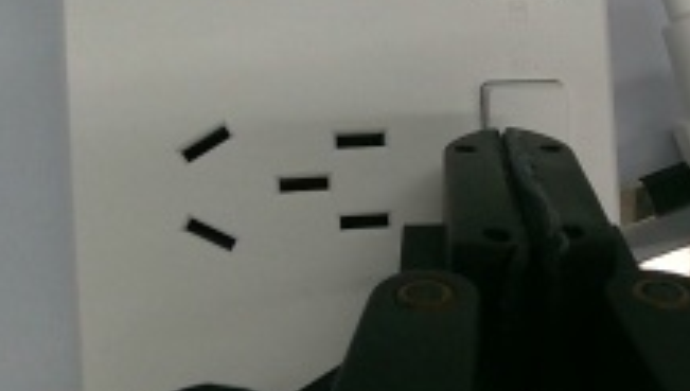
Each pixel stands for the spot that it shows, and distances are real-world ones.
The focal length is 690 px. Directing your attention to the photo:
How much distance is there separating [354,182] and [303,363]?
0.029 meters

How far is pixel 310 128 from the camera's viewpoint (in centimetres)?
10.8

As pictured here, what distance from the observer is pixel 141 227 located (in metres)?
0.108

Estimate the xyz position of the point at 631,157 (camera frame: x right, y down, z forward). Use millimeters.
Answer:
(58, -8, 132)

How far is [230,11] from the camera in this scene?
0.108 m

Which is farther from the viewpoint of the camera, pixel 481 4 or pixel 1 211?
pixel 1 211

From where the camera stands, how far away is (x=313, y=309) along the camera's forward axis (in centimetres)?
10.8

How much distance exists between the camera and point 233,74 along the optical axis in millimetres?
108

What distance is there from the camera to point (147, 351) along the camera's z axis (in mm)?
108

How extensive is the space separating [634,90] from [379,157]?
0.060 metres

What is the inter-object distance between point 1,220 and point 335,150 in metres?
0.064

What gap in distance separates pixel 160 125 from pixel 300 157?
0.021m

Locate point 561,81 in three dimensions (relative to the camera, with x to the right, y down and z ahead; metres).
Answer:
(0.035, -0.019, 0.108)

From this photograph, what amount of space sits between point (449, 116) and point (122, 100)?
4.9cm

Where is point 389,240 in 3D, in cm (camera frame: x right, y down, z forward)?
(0.7, 0.7, 10.8)

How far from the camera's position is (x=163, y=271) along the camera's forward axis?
0.355ft

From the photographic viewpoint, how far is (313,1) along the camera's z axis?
4.27 inches

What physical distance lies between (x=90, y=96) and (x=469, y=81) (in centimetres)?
5.7

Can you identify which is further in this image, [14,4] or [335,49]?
[14,4]

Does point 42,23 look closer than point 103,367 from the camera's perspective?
No

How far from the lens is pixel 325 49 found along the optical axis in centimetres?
10.8
